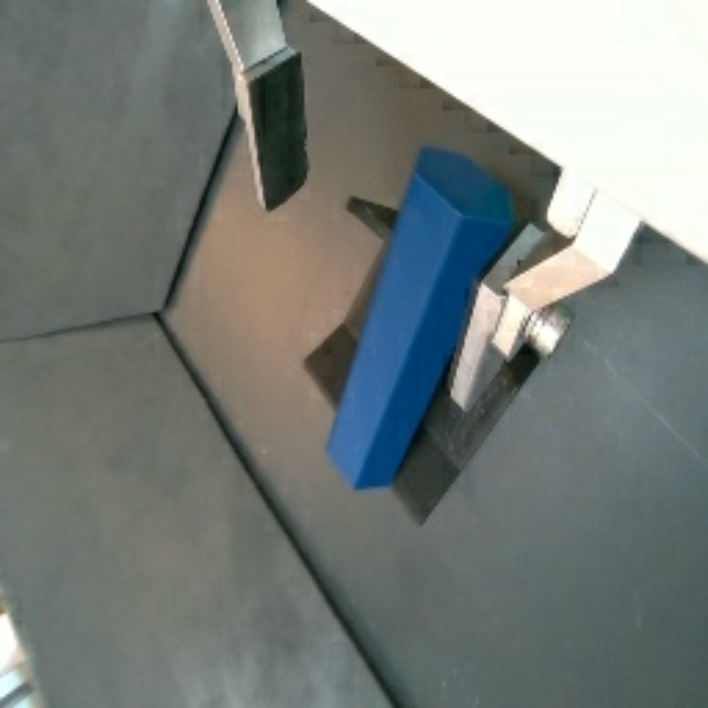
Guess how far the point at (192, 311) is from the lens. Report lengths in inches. 16.9
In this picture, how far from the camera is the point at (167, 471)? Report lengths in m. 0.396
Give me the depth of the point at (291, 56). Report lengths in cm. 14.2
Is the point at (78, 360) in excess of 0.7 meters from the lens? nope
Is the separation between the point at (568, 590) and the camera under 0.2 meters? nope
